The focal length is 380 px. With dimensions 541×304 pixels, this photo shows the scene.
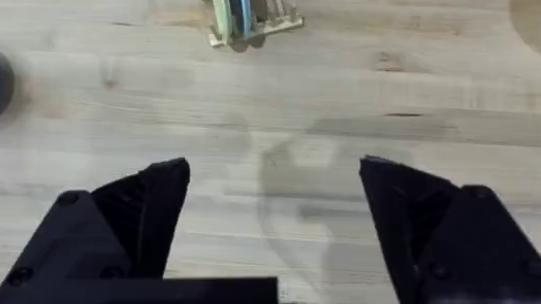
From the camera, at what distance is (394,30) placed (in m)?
0.508

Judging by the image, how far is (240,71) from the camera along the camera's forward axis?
1.687 feet

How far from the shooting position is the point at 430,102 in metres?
0.508

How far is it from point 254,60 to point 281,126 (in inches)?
3.85

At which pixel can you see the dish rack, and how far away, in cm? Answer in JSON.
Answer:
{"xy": [244, 1], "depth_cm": 40.0}

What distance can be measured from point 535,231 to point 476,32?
11.00 inches

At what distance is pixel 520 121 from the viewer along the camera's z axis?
0.505m

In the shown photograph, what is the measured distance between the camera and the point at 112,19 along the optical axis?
51.8 cm

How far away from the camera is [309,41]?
1.677 feet

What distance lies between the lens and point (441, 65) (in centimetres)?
50.7

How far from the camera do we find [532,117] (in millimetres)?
505

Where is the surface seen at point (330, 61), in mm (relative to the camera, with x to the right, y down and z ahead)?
(82, -124, 511)

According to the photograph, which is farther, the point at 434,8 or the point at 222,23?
the point at 434,8

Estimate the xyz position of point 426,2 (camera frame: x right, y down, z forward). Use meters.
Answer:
(0.212, -0.204, 0.506)

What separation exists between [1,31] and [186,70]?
0.870 ft

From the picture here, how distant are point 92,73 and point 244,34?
0.225 meters

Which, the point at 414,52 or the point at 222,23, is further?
the point at 414,52
